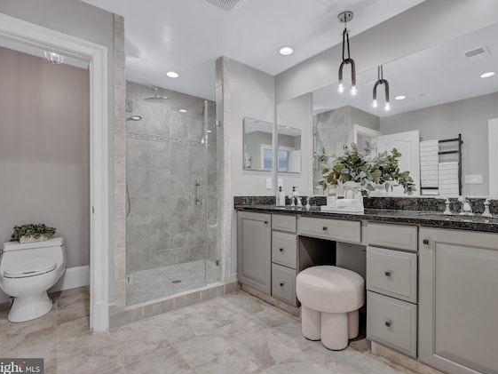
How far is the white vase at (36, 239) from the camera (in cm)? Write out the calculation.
Edge pixels: (19, 240), (49, 238)
Actual size ≈ 29.2 cm
Size in pixels = √((49 - 19)² + (240 - 238)²) = 30 px
Focal length ≈ 270 px
Depth = focal length × actual size / size in pixels = 270 × 29.2 / 30 = 262.8 cm
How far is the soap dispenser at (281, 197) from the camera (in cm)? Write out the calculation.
Edge pixels: (280, 186), (280, 206)
Actual size ≈ 22.8 cm
Size in pixels = 206 - 186 = 20 px
Depth = focal length × actual size / size in pixels = 270 × 22.8 / 20 = 307.8 cm
